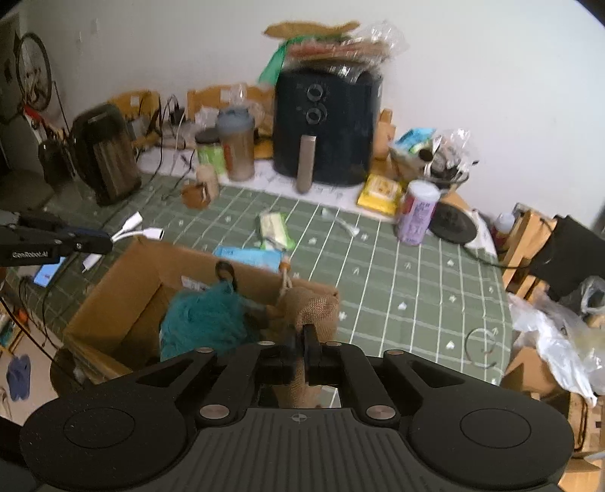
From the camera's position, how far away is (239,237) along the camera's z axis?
0.567 meters

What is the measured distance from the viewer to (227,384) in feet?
0.224

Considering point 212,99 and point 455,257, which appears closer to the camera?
point 455,257

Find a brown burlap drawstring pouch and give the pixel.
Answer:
[313, 308]

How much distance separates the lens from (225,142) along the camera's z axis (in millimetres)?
613

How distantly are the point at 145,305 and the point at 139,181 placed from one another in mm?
519

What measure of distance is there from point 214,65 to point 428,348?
118.1 cm

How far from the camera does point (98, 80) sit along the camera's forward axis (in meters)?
1.067

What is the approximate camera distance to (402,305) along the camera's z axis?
1.528 feet

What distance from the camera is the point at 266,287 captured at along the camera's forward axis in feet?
1.001

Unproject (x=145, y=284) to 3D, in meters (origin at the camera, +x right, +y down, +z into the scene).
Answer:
(-0.208, 0.029, 0.344)

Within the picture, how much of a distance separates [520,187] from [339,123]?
0.739 meters

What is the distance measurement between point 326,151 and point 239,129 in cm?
20.7

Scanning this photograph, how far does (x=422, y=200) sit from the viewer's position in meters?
0.484

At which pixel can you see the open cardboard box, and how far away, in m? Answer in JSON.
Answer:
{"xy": [125, 288], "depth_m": 0.310}

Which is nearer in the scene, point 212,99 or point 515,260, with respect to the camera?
point 515,260

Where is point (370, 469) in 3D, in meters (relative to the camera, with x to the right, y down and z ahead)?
(0.013, 0.036, 0.039)

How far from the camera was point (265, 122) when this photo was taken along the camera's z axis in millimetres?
863

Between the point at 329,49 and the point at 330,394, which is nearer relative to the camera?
the point at 330,394
